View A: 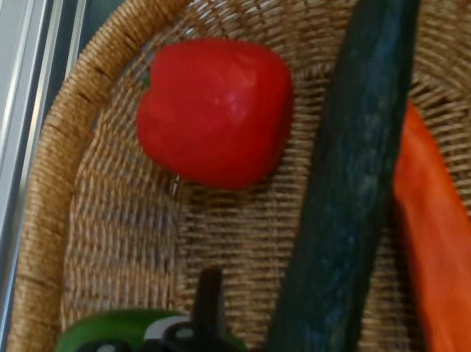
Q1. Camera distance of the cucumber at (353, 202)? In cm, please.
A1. Around 24.3 centimeters.

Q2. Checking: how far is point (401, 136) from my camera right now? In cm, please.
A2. Around 25.1 centimeters.

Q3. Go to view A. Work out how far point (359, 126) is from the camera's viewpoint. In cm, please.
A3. Around 24.4 centimeters.

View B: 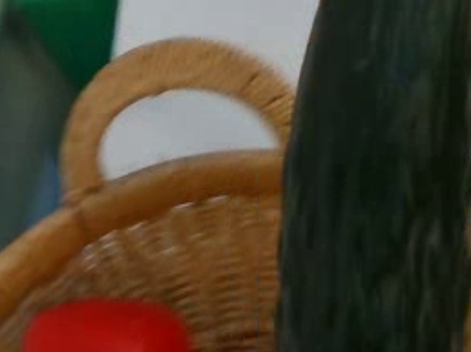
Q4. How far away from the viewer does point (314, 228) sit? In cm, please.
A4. Around 16.8 centimeters.

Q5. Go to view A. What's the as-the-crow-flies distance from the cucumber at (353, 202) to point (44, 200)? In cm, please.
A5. Around 14.0 centimeters.

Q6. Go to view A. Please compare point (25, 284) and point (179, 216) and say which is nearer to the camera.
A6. Point (25, 284).

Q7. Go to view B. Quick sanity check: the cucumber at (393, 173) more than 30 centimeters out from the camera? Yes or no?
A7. No.

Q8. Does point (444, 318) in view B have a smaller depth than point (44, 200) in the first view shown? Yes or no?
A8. Yes.

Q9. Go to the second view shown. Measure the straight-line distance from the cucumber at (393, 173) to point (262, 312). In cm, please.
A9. Around 32.2 centimeters.

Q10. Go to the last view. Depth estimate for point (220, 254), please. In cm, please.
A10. Around 47.8 centimeters.

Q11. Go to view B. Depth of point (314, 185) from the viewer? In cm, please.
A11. Around 16.8 centimeters.

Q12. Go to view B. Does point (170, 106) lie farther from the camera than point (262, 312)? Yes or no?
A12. Yes.

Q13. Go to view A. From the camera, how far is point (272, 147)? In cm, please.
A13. Around 28.2 centimeters.

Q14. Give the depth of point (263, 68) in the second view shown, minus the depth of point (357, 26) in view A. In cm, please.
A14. 18.1 centimeters.

